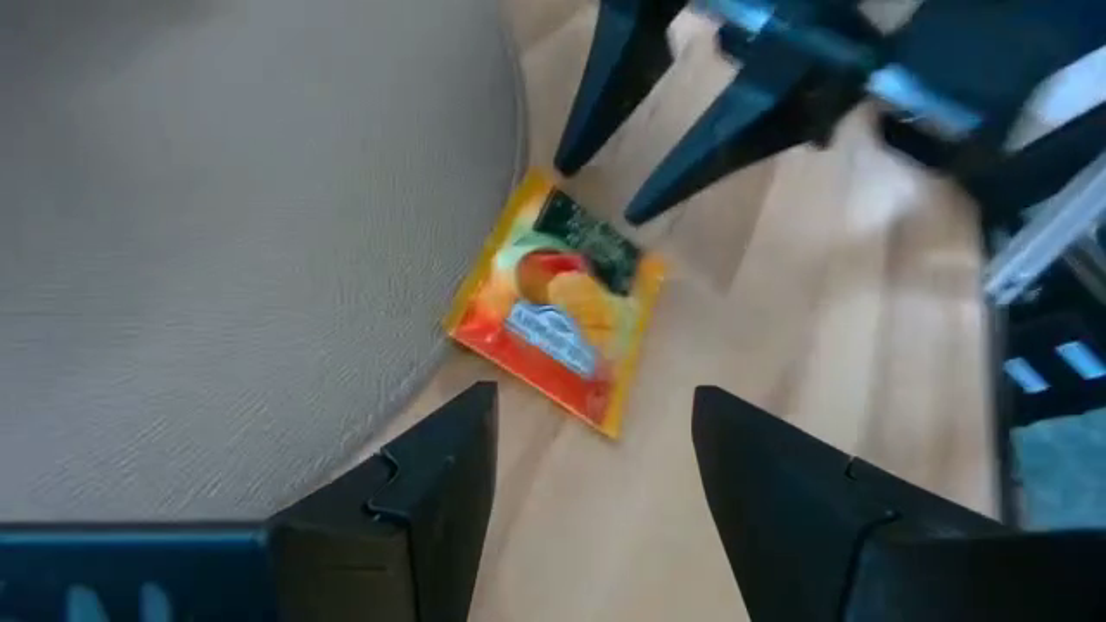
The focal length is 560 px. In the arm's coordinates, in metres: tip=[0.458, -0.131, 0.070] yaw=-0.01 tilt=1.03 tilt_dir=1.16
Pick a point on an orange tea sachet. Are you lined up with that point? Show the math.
Orange tea sachet: at (555, 301)
Spot straight below the gripper: (479, 481)
Error right in the image ~ 0.018 m
Error up in the image ~ 0.060 m
Image right, in the arm's axes = (cos(yaw), sin(yaw)) = (cos(-0.01), sin(-0.01)) = (1.000, -0.010)
Image up, in the arm's axes = (-sin(yaw), cos(yaw)) = (0.010, 1.000)
Move = error right * image right + error up * image up = 0.018 * (1.000, -0.010) + 0.060 * (0.010, 1.000) = (0.019, 0.060) m
Goal = tip + move = (0.458, -0.131) + (0.019, 0.060) = (0.477, -0.071) m
Length of the move = sqrt(0.019**2 + 0.060**2) = 0.063 m
Lined up (within 0.02 m)? 0.063 >= 0.02, so no
